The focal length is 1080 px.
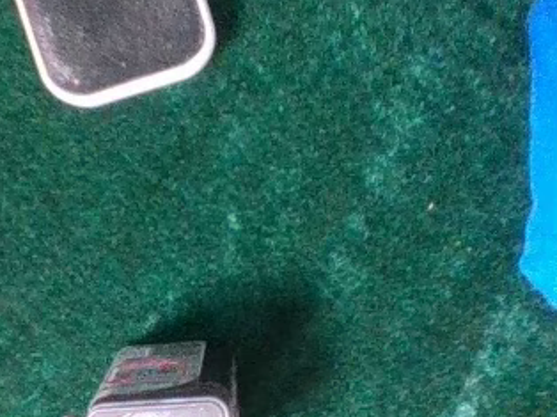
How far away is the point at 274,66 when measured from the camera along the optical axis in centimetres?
37.3

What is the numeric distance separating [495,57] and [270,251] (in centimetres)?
10.3

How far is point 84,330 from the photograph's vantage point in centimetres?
38.5

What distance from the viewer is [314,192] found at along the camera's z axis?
1.251 ft

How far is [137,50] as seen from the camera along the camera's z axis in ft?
1.14

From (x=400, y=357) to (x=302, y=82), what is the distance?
4.09 inches

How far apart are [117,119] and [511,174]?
0.455 ft

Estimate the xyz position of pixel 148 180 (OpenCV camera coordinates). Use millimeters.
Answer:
(-46, -10, 379)

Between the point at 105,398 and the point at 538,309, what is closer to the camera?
the point at 105,398

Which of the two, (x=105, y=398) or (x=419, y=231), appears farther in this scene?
(x=419, y=231)

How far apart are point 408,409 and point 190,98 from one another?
13.5 centimetres

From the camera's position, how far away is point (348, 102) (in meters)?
0.38

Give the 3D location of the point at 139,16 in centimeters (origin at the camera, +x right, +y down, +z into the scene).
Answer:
(-4.5, -6.2, 34.3)

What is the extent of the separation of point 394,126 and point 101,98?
0.10 metres

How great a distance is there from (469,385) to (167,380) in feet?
0.39

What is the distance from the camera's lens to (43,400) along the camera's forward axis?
1.274 feet

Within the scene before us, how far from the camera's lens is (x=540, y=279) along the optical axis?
0.37 metres

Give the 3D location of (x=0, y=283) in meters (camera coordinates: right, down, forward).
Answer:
(-0.099, 0.027, 0.383)

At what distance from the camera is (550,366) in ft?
1.29

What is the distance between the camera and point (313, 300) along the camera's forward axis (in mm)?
387

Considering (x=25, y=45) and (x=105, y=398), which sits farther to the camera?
(x=25, y=45)
